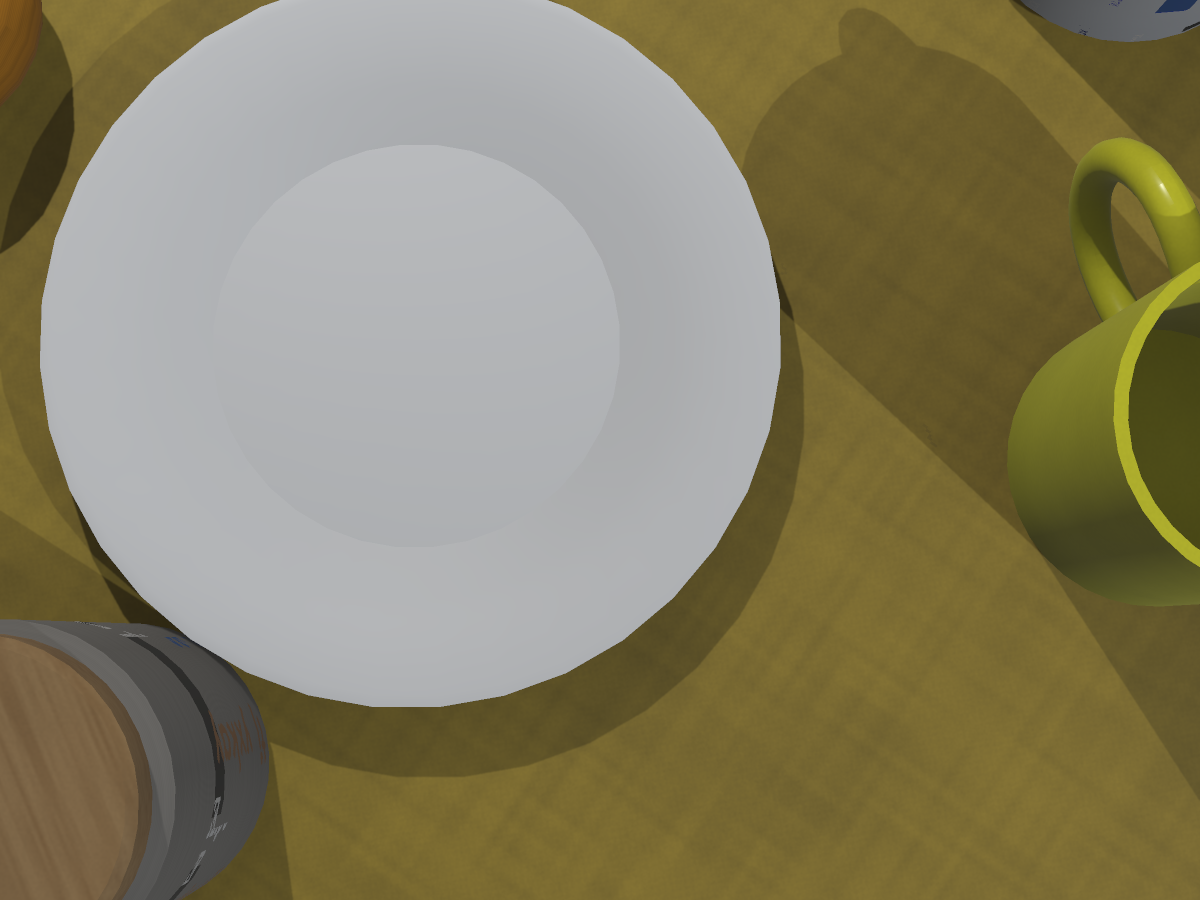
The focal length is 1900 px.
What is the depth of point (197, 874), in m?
0.42
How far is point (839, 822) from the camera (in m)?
0.48
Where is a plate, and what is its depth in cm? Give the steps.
Location: (410, 345)
Edges: (40, 353), (779, 353)
Span in the image = 779 - 40 = 739 px
Actual span ≈ 18.4 cm
Distance = focal length * actual span / span in the image = 1900 * 18.4 / 739 = 47.3 cm
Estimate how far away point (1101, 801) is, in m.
0.48
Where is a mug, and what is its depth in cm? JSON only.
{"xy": [1087, 402], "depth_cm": 41.1}
